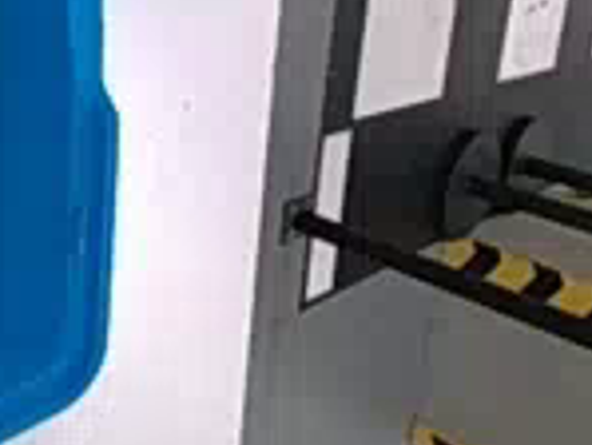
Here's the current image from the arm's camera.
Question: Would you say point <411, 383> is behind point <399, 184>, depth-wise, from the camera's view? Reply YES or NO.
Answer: YES.

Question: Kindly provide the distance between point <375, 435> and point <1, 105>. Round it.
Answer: 2.4 meters.

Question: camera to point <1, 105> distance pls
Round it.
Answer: 0.3 meters.

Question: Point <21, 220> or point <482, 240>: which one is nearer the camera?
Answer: Point <21, 220>.

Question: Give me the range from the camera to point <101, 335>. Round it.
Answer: 0.3 meters.

